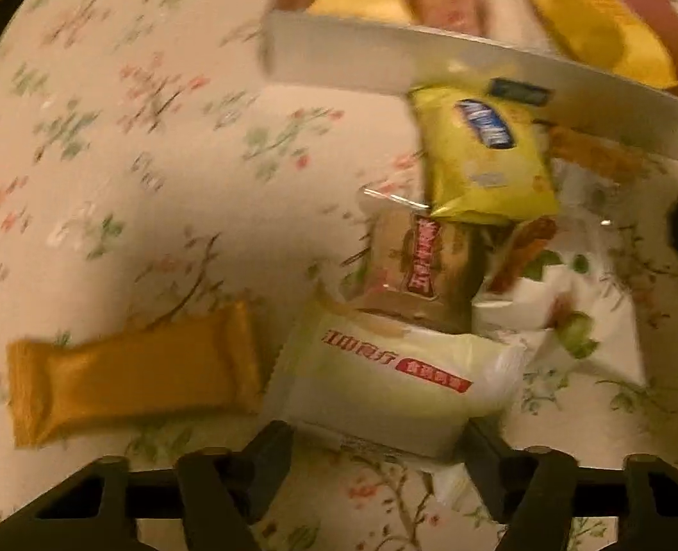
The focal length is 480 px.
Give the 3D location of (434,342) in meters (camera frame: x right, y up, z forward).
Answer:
(0.028, -0.020, 0.139)

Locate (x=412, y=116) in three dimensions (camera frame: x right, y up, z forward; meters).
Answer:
(0.035, 0.080, 0.228)

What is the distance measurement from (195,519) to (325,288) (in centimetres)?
12.6

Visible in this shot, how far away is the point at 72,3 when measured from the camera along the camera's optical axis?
0.822 ft

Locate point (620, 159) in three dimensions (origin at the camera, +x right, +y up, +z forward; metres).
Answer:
(0.148, 0.065, 0.220)

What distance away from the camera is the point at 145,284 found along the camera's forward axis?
0.18 m

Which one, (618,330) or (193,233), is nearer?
(618,330)

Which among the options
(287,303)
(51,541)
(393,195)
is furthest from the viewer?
(393,195)

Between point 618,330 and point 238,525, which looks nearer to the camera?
point 238,525

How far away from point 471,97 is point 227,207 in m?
0.12

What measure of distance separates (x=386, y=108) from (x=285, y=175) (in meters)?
0.06

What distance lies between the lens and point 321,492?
0.16 meters

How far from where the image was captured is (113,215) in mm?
195

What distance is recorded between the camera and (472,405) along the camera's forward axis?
13.6 cm

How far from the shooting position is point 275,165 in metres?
0.21

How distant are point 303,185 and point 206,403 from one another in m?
0.10

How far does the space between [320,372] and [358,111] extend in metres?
0.14

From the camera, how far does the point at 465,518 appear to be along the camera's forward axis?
0.515 ft

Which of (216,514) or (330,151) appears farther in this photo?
(330,151)

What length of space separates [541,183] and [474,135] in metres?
0.04

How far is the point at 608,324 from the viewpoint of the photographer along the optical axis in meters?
0.14

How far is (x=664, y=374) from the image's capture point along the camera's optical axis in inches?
7.07

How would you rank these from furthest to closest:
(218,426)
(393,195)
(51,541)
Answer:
1. (393,195)
2. (218,426)
3. (51,541)
